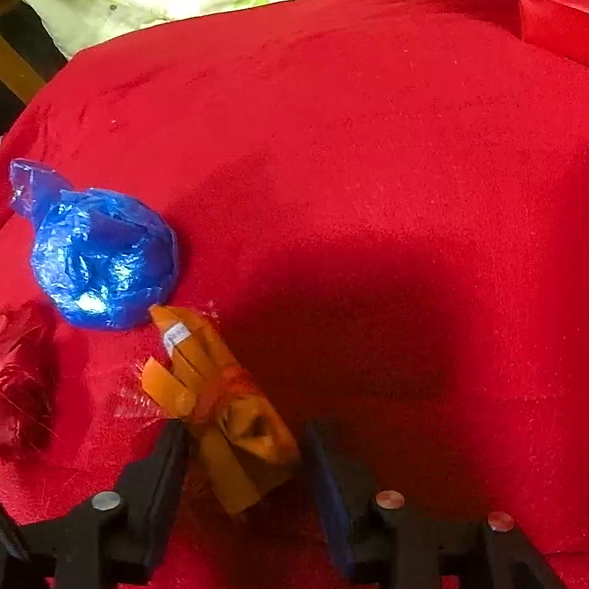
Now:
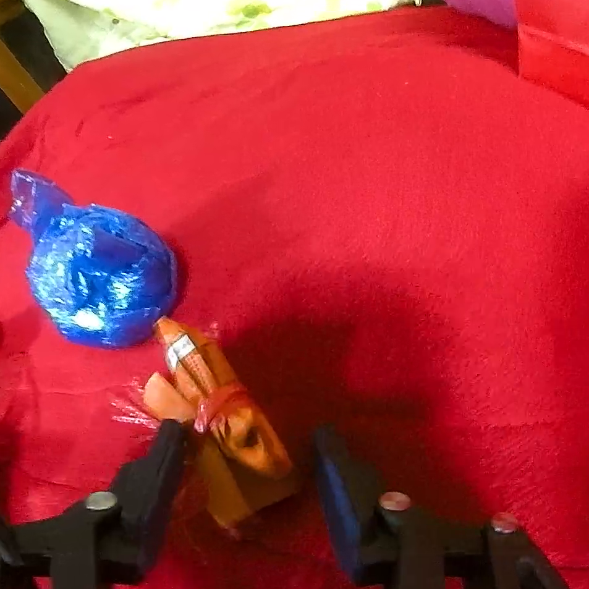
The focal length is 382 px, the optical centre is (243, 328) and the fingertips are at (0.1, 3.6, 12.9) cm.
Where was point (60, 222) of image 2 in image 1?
[58, 208]
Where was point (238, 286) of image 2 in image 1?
[240, 264]
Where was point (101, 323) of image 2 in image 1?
[104, 306]
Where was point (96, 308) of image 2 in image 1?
[99, 291]
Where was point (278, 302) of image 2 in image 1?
[280, 280]
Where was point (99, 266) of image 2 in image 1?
[97, 248]
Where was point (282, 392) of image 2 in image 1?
[286, 375]
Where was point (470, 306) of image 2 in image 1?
[478, 278]
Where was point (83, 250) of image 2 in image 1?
[79, 234]
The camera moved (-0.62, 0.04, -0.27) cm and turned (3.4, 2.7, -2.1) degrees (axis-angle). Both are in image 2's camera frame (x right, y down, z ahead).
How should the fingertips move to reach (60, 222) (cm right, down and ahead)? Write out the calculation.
Match in image 1: (58, 208)
Lens distortion: too large to triangulate
Depth ≈ 15.3 cm
Right of the camera ≈ -8.3 cm
Down from the camera ≈ -4.8 cm
From the fingertips = (right, down, depth) - fingertips = (-8.3, -4.8, 15.3) - (0.1, 3.6, 12.9) = (-8.4, -8.4, 2.4) cm
Between the fingers? no
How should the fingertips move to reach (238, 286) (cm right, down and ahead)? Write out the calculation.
Match in image 1: (240, 264)
Lens distortion: small
With the camera's turn undone = (240, 264) rotated by (-3.4, -2.7, 2.1) degrees = (224, 287)
Shift in x = 224 - 238 = -14 px
Pixels from centre = 224 - 243 = -19 px
Depth = (focal length × move right - pixels from centre × move ahead) / shift = (382 × (-0.62) - (-19) × (-0.27)) / (-14) = (-236.84 - 5.13) / (-14) = -241.97 / (-14) = 17.3 cm
Right of the camera = (x - centre x) × depth / focal length = (238 - 243) × 17.3 / 382 = -0.2 cm
Down from the camera = (y - centre y) × depth / focal length = (286 - 328) × 17.3 / 382 = -1.9 cm
From the fingertips = (right, down, depth) - fingertips = (-0.2, -1.9, 17.3) - (0.1, 3.6, 12.9) = (-0.3, -5.5, 4.4) cm
Between the fingers? no
